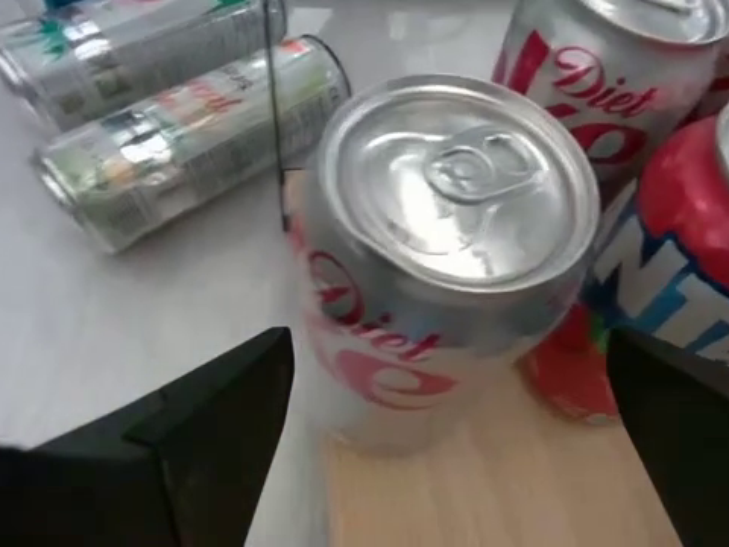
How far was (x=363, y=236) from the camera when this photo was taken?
0.084 metres

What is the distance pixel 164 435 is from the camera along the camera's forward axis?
62 mm

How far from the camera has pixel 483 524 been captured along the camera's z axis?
17.4cm

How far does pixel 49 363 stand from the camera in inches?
9.24

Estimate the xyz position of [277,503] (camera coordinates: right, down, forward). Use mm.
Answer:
(-37, 98, 213)

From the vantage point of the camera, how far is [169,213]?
0.247m

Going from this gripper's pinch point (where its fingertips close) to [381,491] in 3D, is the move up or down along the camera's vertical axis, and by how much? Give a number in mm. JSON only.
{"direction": "down", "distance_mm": 60}

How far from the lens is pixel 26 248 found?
10.33 inches

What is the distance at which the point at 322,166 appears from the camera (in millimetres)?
90

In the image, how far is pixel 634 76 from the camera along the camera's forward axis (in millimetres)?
129

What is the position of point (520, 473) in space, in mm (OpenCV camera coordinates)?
(60, 77, 184)

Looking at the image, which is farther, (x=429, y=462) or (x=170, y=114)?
(x=170, y=114)

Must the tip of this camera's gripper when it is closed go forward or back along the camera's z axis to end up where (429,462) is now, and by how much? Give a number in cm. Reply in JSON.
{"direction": "forward", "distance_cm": 7.5}

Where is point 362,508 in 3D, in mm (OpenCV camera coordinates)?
(-1, 83, 174)

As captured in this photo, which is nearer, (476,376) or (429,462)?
(476,376)

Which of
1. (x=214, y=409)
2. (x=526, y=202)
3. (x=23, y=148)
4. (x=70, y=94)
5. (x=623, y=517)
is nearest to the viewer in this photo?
(x=214, y=409)

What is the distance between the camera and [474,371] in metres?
0.104

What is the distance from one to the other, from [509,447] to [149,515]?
15.9 cm

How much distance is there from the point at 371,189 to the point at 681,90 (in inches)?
4.12

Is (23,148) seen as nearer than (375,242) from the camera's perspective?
No

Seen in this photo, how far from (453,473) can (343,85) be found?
21.2 centimetres

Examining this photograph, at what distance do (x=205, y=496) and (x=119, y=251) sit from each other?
0.226m

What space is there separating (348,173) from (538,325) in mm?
46

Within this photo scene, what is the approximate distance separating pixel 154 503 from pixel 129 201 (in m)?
0.198

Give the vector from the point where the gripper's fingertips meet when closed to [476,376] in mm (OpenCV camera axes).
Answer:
(4, 4, -1)

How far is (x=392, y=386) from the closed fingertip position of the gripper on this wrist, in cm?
1.6

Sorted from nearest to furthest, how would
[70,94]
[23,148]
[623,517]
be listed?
[623,517] → [70,94] → [23,148]
